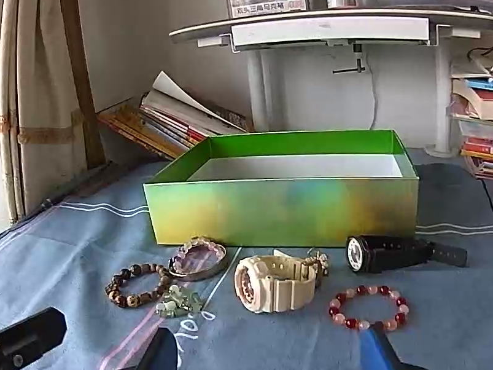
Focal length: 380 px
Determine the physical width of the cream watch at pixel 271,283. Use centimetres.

about 6.8 cm

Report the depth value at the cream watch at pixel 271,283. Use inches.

about 10.8 in

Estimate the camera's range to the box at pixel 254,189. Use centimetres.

about 35.6 cm

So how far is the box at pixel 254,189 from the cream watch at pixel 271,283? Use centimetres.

about 11.6 cm

